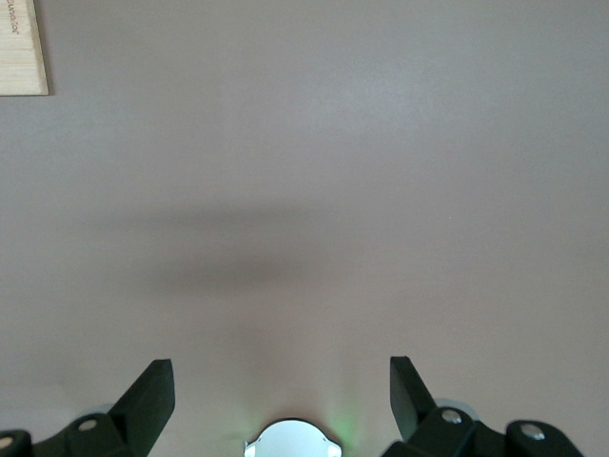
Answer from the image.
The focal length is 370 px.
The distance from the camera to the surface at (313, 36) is fifty-five centimetres.
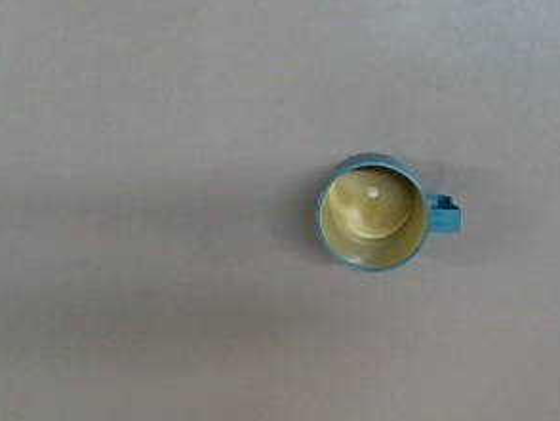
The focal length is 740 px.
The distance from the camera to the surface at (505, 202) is sixty-one centimetres.
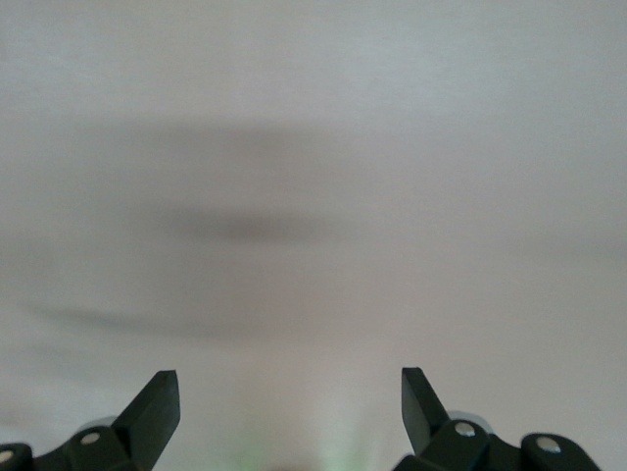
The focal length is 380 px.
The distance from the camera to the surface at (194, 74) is forty-one centimetres.
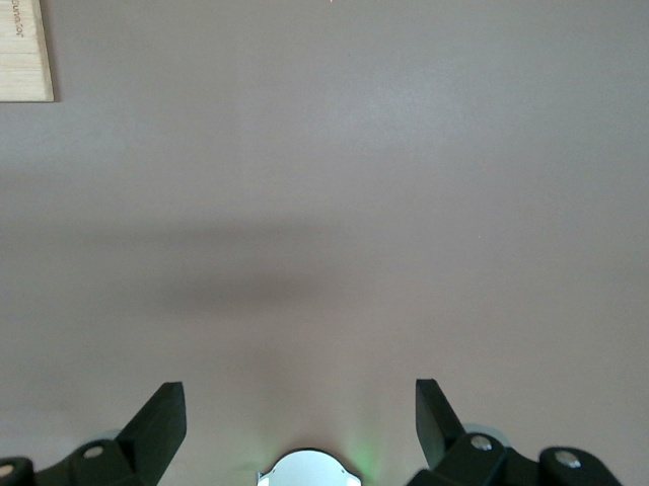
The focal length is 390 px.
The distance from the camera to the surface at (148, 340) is sixty-seven centimetres.
